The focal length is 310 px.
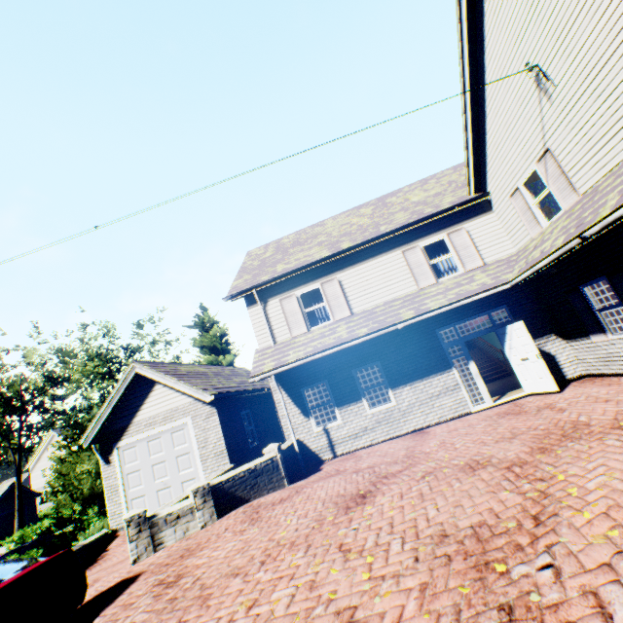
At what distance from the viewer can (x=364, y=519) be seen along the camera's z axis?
469 cm

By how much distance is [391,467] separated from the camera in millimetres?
7219

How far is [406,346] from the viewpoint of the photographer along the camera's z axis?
36.6 feet

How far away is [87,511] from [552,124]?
43.3 metres

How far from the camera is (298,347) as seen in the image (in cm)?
1116

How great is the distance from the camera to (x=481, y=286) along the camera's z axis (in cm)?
1005

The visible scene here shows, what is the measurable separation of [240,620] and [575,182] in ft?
34.9

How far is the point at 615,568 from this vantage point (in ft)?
7.82

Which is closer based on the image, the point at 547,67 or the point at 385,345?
the point at 547,67

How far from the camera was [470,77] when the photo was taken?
9.41 m

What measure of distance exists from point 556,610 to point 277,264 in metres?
12.7

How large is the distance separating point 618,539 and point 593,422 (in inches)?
165

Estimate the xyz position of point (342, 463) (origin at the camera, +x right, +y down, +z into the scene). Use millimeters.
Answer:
(927, 4608, 9422)

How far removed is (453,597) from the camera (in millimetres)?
2654

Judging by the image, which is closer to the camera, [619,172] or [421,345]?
[619,172]

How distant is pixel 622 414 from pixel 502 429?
2.21m

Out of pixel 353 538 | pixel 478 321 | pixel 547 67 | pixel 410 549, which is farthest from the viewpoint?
pixel 478 321

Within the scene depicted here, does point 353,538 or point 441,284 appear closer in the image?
point 353,538

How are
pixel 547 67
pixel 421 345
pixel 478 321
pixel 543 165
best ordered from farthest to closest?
pixel 478 321 > pixel 421 345 > pixel 543 165 > pixel 547 67

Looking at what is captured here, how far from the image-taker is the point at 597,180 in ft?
23.2

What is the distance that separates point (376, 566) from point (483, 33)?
41.2ft

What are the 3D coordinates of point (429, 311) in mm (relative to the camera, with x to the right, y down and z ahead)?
(3806, -16, 10023)

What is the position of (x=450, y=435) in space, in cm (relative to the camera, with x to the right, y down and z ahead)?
(378, 338, 848)
